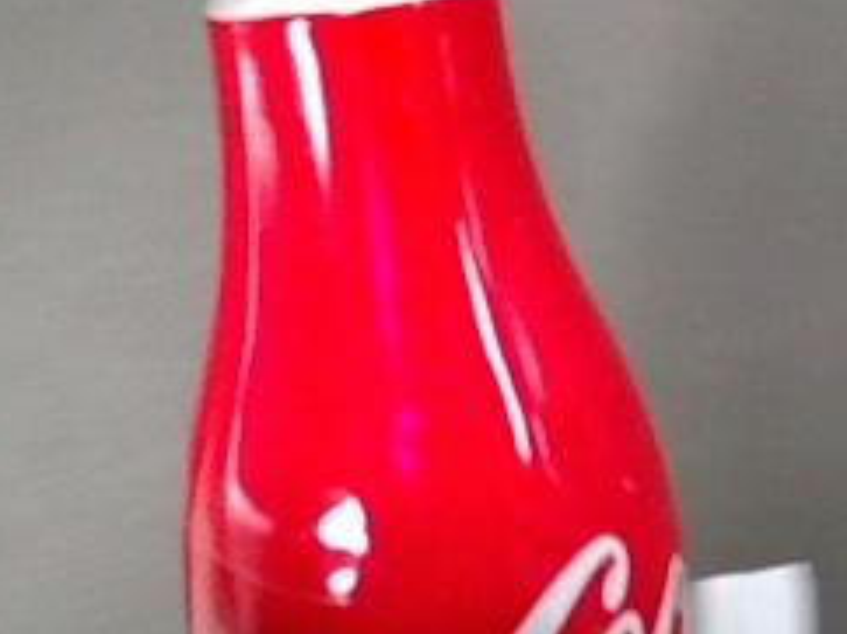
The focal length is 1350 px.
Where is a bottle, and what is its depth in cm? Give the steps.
Pixel: (432, 527)
Edges: (197, 422), (638, 405)
Apparent size = √((638 − 197)² + (422 − 405)²) = 441 px
Physical size ≈ 4.0 cm
Depth = focal length × physical size ÷ apparent size = 1350 × 4.0 ÷ 441 = 12.2 cm
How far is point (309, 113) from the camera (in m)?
0.113
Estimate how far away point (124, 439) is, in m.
0.237
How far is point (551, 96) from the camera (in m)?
0.226
